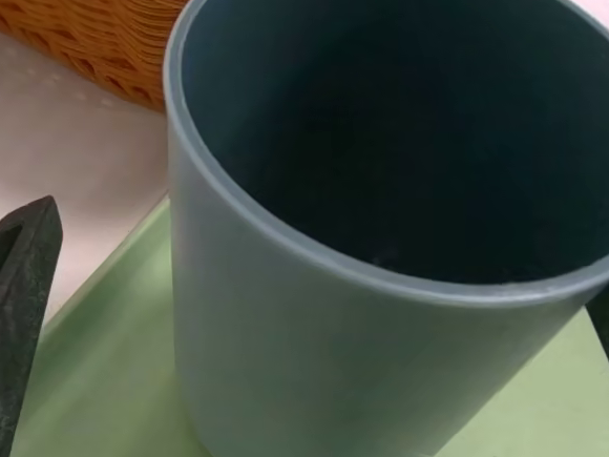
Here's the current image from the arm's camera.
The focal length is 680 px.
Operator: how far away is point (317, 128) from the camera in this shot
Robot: 0.144 m.
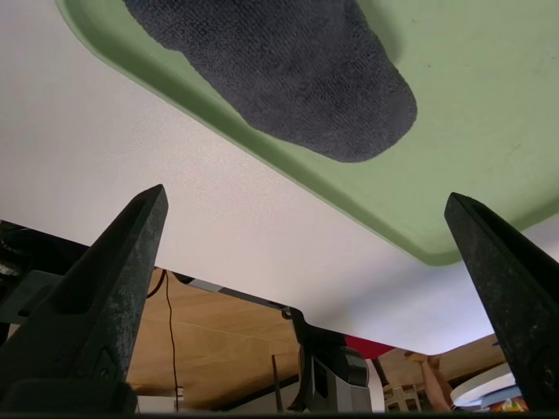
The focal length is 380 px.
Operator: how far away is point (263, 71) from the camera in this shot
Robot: 0.128 m.
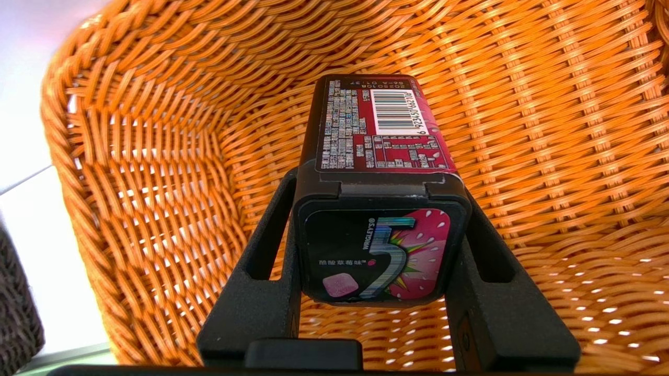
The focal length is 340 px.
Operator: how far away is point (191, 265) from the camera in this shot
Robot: 0.188 m.
